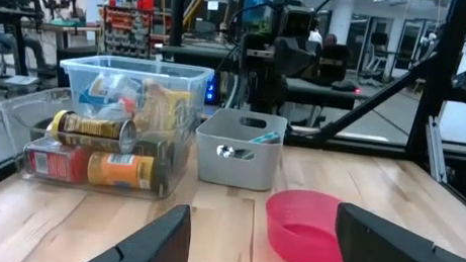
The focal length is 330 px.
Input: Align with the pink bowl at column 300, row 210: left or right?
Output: right
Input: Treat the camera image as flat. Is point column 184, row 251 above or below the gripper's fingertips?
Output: below
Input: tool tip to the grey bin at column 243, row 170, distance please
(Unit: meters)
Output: ~0.408 meters
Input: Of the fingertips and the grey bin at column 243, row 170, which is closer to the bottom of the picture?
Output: the fingertips
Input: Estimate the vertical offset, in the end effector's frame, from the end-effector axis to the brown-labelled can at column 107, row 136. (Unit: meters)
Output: down by 0.068 meters
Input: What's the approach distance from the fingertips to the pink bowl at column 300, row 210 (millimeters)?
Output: ~295 millimeters
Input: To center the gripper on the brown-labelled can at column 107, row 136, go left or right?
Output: left
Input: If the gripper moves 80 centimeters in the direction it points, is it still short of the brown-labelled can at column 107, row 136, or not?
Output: no
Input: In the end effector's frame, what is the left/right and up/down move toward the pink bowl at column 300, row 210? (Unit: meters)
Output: right by 0.076 meters, down by 0.159 meters
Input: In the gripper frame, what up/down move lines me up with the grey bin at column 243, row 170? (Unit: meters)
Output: down by 0.137 meters
